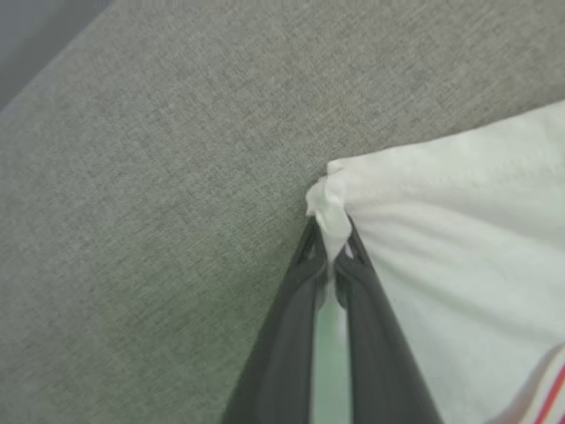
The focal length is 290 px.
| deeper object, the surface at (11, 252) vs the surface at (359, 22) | The surface at (11, 252). |
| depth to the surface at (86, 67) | 10.8 cm. |
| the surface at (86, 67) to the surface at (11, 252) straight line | 7.3 cm. |
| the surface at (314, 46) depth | 9.4 cm. |
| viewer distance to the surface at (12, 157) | 10.9 cm. |
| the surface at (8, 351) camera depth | 11.2 cm. |
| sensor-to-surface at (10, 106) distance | 10.8 cm. |
